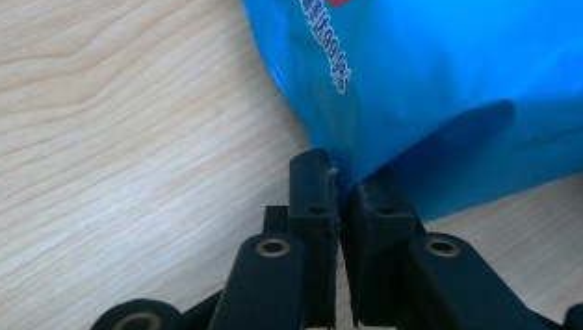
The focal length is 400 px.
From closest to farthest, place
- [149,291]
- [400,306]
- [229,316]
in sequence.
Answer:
[229,316] → [400,306] → [149,291]

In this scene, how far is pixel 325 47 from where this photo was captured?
96 mm

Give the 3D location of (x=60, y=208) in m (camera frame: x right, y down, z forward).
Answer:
(-0.074, 0.014, 0.129)

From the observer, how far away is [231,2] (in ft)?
0.551

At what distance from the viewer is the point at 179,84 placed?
0.494 feet

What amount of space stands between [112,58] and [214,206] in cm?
7.8

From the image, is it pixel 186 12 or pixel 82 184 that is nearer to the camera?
pixel 82 184

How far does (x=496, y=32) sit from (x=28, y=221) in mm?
143

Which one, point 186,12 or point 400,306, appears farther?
point 186,12

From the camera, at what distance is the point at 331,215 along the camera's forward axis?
0.251ft

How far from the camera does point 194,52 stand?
15.7 cm

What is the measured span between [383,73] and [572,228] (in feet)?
0.259

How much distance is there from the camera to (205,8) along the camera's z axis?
168 mm

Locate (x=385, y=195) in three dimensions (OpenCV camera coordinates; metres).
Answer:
(0.019, 0.006, 0.081)

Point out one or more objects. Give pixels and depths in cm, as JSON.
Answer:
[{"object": "blue pack", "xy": [479, 60], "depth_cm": 8.7}]

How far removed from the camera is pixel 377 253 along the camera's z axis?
0.251 feet

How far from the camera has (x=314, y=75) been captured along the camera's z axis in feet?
0.337

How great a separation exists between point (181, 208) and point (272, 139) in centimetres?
3.8
